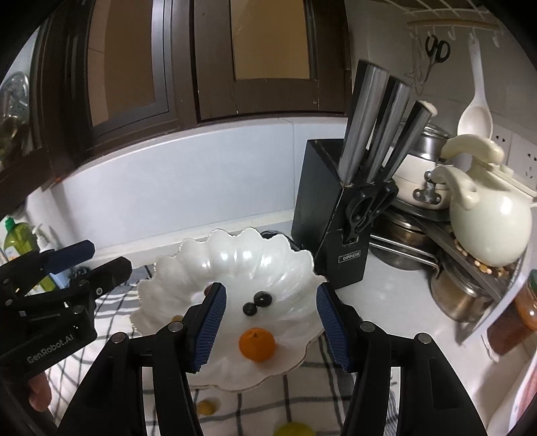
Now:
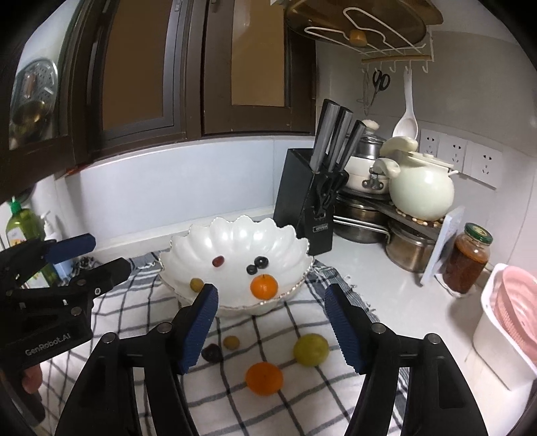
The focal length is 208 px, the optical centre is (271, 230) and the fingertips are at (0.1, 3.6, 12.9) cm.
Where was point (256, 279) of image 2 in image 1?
[246, 336]
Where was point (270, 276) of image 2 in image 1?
[265, 332]
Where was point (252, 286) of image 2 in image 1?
[241, 342]
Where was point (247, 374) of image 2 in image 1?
out of view
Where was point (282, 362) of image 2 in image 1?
out of view
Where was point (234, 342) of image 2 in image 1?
[208, 410]
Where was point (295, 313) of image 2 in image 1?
[293, 382]
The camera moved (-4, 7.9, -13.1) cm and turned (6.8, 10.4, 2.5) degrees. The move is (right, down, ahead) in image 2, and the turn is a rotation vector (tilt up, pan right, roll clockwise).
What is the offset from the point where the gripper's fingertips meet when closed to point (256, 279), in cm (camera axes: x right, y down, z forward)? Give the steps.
Same point in image 1: (246, 336)
Lens distortion: too large to triangulate
Depth ≈ 33.9 cm
Right of the camera ≈ -2.5 cm
Down from the camera ≈ 8.2 cm
From the fingertips = (right, down, depth) − fingertips = (-2.5, 8.2, 33.9) − (0.1, 3.6, 12.9) = (-2.6, 4.6, 21.0) cm
Is that point where the fingertips would close? no
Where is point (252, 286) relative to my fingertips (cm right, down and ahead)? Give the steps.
Same point in image 1: (241, 342)
Lens distortion: too large to triangulate
Depth ≈ 33.7 cm
Right of the camera ≈ -3.2 cm
Down from the camera ≈ 9.3 cm
From the fingertips = (right, down, depth) − fingertips = (-3.2, 9.3, 33.7) − (0.1, 3.6, 12.9) = (-3.3, 5.7, 20.8) cm
Is that point where the fingertips would close? no
